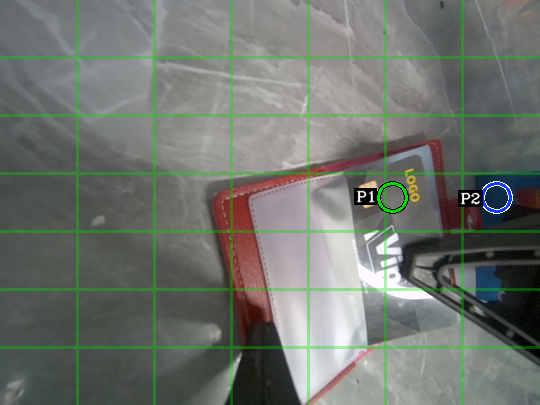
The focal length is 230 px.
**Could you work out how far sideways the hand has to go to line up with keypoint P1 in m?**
right: 0.071m

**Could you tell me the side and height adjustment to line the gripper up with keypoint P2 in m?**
right: 0.198m, up: 0.007m

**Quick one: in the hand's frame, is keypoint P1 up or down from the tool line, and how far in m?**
up: 0.035m

